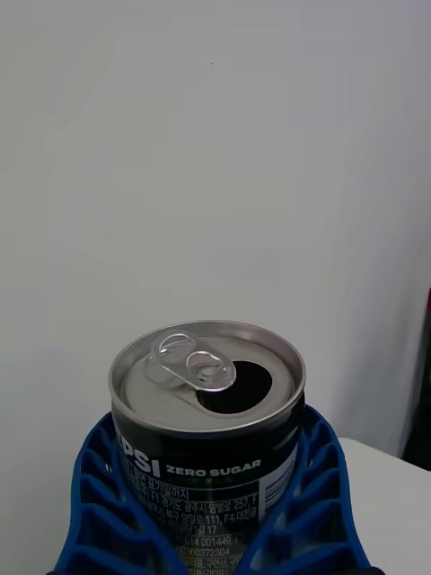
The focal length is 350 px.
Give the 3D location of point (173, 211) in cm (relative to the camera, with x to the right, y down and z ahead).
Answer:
(-2.9, -5.5, 25.0)

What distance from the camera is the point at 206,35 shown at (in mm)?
244

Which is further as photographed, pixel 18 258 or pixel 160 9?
pixel 160 9

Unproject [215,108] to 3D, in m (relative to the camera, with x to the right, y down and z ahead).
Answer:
(0.001, -0.136, 0.264)

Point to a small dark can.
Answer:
[206,423]

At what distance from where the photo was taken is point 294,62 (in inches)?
13.05

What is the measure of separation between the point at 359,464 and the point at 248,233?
46.8cm

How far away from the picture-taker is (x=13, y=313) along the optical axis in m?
0.178

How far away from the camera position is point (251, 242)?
328mm

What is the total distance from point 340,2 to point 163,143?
0.301 metres

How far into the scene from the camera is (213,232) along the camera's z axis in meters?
0.285

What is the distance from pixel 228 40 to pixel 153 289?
194 millimetres

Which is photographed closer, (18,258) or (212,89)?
(18,258)

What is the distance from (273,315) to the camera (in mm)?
382

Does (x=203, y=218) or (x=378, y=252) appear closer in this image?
(x=203, y=218)

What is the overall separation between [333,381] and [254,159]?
1.279 feet

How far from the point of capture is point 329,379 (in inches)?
21.50

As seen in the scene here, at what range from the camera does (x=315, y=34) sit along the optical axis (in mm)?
348
